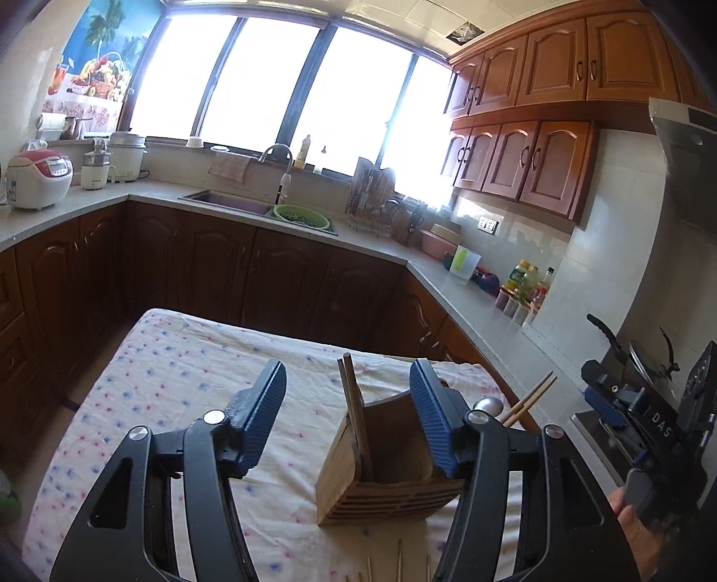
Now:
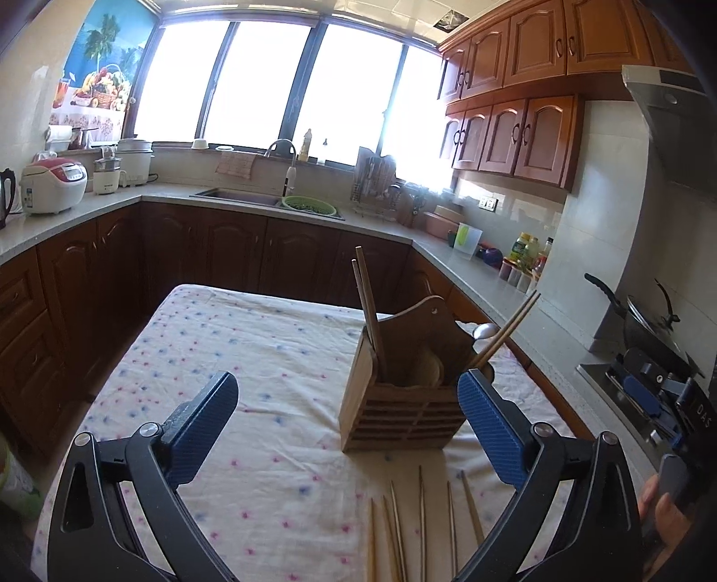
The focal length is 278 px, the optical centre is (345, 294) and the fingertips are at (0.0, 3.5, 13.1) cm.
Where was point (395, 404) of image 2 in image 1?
[378, 497]
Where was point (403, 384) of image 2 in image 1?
[388, 479]
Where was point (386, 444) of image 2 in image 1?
[364, 520]
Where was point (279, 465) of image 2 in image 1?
[250, 539]
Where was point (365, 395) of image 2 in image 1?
[346, 492]
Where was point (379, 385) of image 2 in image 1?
[362, 485]
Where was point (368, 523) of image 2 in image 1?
out of view
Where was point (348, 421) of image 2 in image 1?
[326, 500]
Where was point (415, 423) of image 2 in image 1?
[398, 507]
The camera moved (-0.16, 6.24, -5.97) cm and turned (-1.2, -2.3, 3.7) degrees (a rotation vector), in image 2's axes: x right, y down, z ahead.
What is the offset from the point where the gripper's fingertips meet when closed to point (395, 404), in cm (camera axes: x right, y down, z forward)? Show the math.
In image 1: (378, 497)
Lens distortion: too large to triangulate
Depth ≈ 25.5 cm
Right of the camera ≈ 4.9 cm
Down from the camera ≈ 10.9 cm
From the fingertips = (right, down, depth) - fingertips = (4.9, 10.9, 25.5) - (0.0, 3.5, 13.1) = (4.9, 7.4, 12.4) cm
Would closing now pinch that exact spot? no
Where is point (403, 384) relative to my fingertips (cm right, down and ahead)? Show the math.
In image 1: (388, 479)
Lens distortion: too large to triangulate
Depth ≈ 30.3 cm
Right of the camera ≈ 6.7 cm
Down from the camera ≈ 10.4 cm
From the fingertips = (right, down, depth) - fingertips = (6.7, 10.4, 30.3) - (0.0, 3.5, 13.1) = (6.7, 6.9, 17.2) cm
Would closing now pinch that exact spot? no
